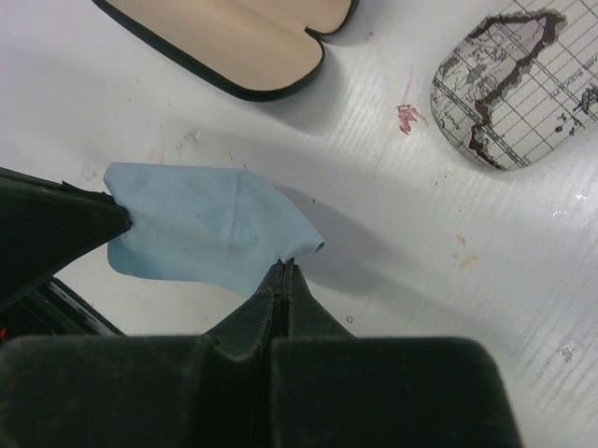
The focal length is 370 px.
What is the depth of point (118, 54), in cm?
27.2
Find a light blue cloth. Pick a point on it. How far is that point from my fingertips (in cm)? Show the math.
Where the fingertips would meet: at (286, 274), depth ≈ 14.9 cm
Light blue cloth: at (215, 226), depth ≈ 17.8 cm
Ahead = object depth - fingertip depth = 17.8 - 14.9 = 2.9 cm
Right of the fingertips ≈ -3.6 cm
Down from the fingertips ≈ -1.9 cm
Total distance = √(ahead² + right² + down²) = √(2.9² + (-3.6)² + (-1.9)²) = 5.0 cm
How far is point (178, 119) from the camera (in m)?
0.254
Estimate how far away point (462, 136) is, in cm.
15.7
